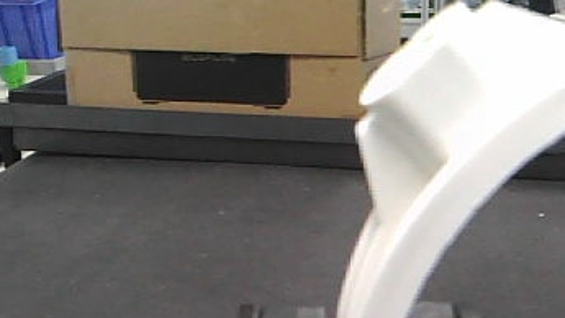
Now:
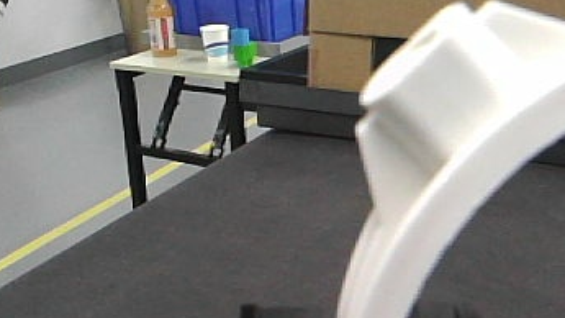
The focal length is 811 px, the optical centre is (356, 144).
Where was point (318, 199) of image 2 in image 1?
[76, 222]
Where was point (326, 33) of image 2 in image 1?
[82, 49]
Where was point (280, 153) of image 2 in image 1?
[42, 176]
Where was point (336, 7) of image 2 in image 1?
[89, 21]
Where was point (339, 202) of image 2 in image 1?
[101, 223]
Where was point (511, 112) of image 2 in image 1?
moved
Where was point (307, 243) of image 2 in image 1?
[57, 270]
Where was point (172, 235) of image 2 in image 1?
out of view
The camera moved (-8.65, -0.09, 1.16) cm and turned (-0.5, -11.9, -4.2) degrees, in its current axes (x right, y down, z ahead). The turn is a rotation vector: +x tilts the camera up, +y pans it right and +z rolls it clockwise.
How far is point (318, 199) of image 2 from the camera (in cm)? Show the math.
Match in image 1: (76, 222)
Lens distortion: small
Corrected for the turn = (76, 222) rotated by (0.5, 11.9, 4.2) degrees = (250, 198)
Disparity in x = 250 - 318 = -68 px
Pixels from centre = 250 - 356 = -106 px
Depth = (focal length × move right - pixels from centre × move ahead) / disparity = (811 × (-8.65) - (-106) × 1.16) / (-68) = (-7015.15 - (-122.96)) / (-68) = -6892.19 / (-68) = 101.4 cm
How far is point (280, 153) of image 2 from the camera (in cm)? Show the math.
Match in image 1: (42, 176)
Lens distortion: small
Corrected for the turn = (42, 176) rotated by (0.5, 11.9, 4.2) degrees = (222, 151)
Disparity in x = 222 - 280 = -58 px
Pixels from centre = 222 - 356 = -134 px
Depth = (focal length × move right - pixels from centre × move ahead) / disparity = (811 × (-8.65) - (-134) × 1.16) / (-58) = (-7015.15 - (-155.44)) / (-58) = -6859.71 / (-58) = 118.3 cm
